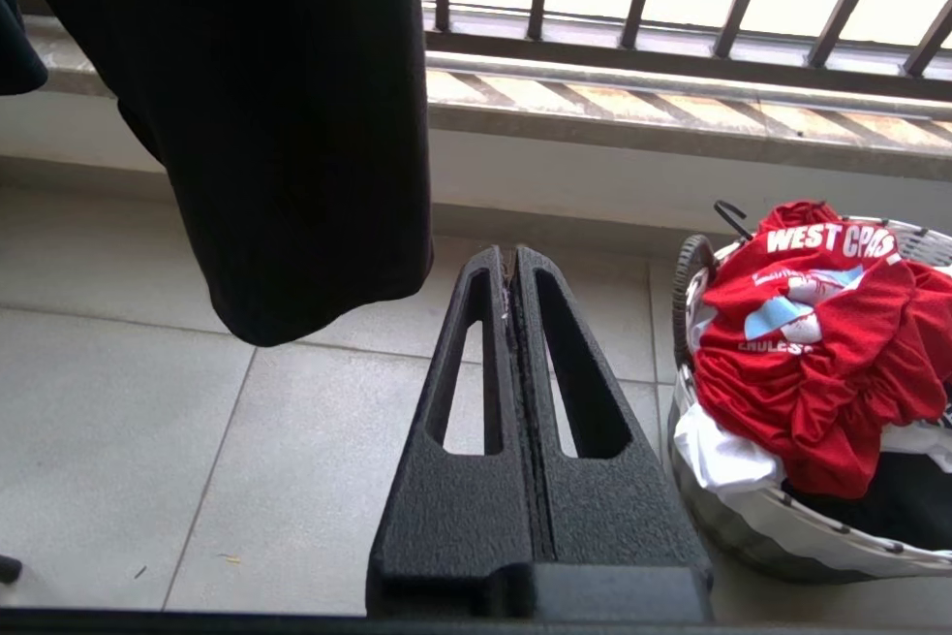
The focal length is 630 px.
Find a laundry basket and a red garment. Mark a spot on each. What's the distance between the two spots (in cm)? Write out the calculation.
Laundry basket: at (787, 541), depth ≈ 55.8 cm
Red garment: at (840, 337), depth ≈ 47.8 cm
Difference across the image ≈ 18.9 cm
Depth difference = 55.8 - 47.8 = 8.0 cm
Straight-line distance = √(difference across the image² + depth difference²) = √(18.9² + 8.0²) = 20.5 cm
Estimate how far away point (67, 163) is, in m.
1.046
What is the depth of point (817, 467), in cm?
48.2
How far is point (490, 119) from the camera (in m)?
0.849
